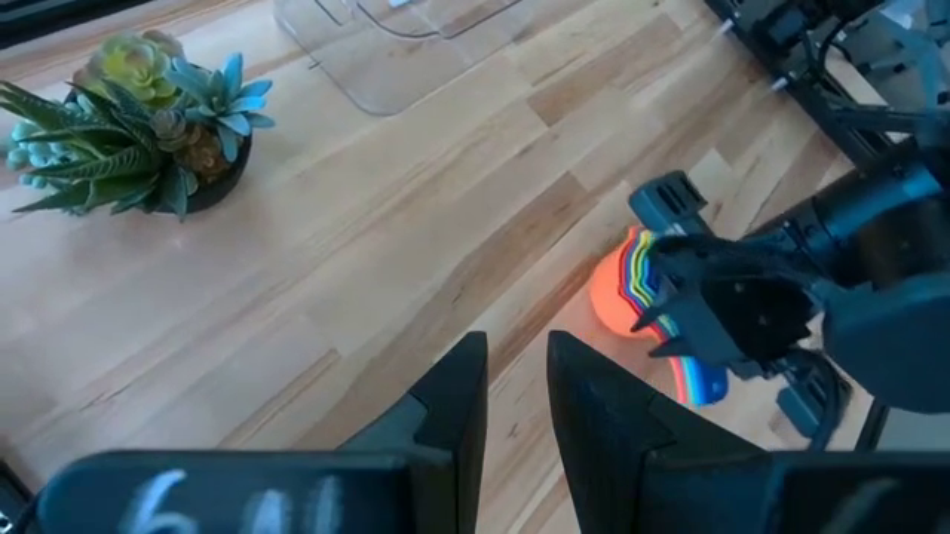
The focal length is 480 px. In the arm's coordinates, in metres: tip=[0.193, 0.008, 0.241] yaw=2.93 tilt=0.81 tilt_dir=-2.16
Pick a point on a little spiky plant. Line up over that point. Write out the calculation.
Little spiky plant: at (120, 172)
Where the gripper would land: (361, 429)
Gap right in the picture ~ -0.147 m
Gap up in the picture ~ 0.120 m
Picture right, in the arm's axes = (cos(yaw), sin(yaw)) = (cos(2.93), sin(2.93)) = (-0.978, 0.210)
Picture up, in the arm's axes = (-sin(yaw), cos(yaw)) = (-0.210, -0.978)
Move = gap right * picture right + gap up * picture up = -0.147 * (-0.978, 0.210) + 0.120 * (-0.210, -0.978) = (0.119, -0.148) m
New position = tip + move = (0.193, 0.008) + (0.119, -0.148) = (0.312, -0.140) m
Length of the move = sqrt(0.119**2 + (-0.148)**2) = 0.190 m
Lined up before moving (within 0.02 m)? 0.190 >= 0.02, so no
